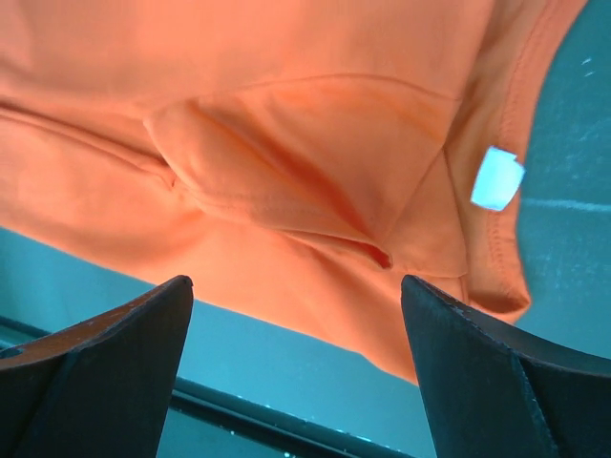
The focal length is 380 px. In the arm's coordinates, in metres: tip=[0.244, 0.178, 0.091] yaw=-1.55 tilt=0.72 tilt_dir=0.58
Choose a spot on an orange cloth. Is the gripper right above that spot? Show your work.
Orange cloth: pixel (281, 153)
Where the gripper would land: (330, 254)
Gap right in the image ≈ -0.039 m
Gap up in the image ≈ 0.045 m
Image right, in the arm's axes = (cos(yaw), sin(yaw)) = (cos(-1.55), sin(-1.55)) = (0.021, -1.000)
Image up, in the arm's axes = (-sin(yaw), cos(yaw)) = (1.000, 0.021)
Move = gap right × image right + gap up × image up = -0.039 × (0.021, -1.000) + 0.045 × (1.000, 0.021) = (0.044, 0.040) m
Goal = tip + move = (0.244, 0.178) + (0.044, 0.040) = (0.288, 0.218) m
Distance to move = √(0.044² + 0.040²) = 0.059 m
Lined up (within 0.02 m)? 0.059 ≥ 0.02, so no
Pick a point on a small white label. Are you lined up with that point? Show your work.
Small white label: pixel (501, 174)
Where the gripper would land: (330, 254)
Gap right in the image ≈ 0.071 m
Gap up in the image ≈ 0.040 m
Image right, in the arm's axes = (cos(yaw), sin(yaw)) = (cos(-1.55), sin(-1.55)) = (0.021, -1.000)
Image up, in the arm's axes = (-sin(yaw), cos(yaw)) = (1.000, 0.021)
Move = gap right × image right + gap up × image up = 0.071 × (0.021, -1.000) + 0.040 × (1.000, 0.021) = (0.041, -0.070) m
Goal = tip + move = (0.244, 0.178) + (0.041, -0.070) = (0.285, 0.108) m
Distance to move = √(0.041² + (-0.070)²) = 0.081 m
Lined up (within 0.02 m)? 0.081 ≥ 0.02, so no
